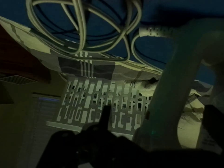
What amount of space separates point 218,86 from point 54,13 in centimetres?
20.8

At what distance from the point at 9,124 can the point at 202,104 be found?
6.271 feet

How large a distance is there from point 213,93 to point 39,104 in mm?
1950

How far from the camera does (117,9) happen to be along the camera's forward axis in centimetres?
17.9

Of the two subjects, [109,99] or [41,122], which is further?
[41,122]

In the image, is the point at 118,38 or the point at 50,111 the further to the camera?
the point at 50,111

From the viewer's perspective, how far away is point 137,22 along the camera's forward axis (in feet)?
0.586

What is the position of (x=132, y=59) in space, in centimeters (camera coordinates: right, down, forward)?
(4.0, -4.6, 32.2)

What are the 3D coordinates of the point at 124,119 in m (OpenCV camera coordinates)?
(0.049, 0.141, 0.681)

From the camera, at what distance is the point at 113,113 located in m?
0.700

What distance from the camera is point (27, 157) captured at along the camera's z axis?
72.70 inches

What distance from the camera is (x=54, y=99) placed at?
190.5 cm

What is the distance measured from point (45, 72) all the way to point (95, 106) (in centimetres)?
123.3

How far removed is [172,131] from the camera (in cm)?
14.8

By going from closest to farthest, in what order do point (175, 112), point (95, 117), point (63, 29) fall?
point (175, 112)
point (63, 29)
point (95, 117)

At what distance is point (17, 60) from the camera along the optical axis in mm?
1559

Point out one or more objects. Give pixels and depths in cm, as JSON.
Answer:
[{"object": "iron", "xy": [168, 93], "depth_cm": 15.5}]

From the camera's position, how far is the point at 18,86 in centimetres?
194.8
